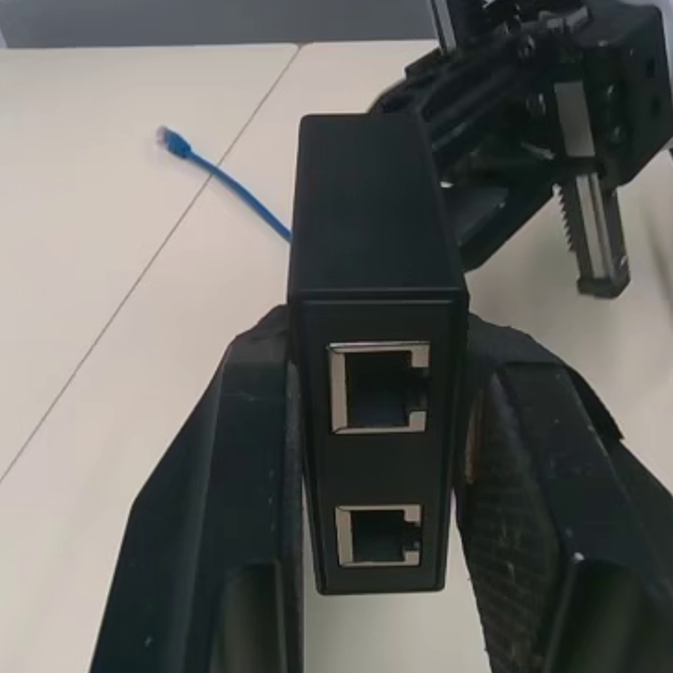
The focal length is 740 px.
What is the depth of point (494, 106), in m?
0.18
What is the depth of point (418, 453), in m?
0.09
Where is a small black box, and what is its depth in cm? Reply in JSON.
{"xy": [373, 273], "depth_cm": 8.4}
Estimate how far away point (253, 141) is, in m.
0.53
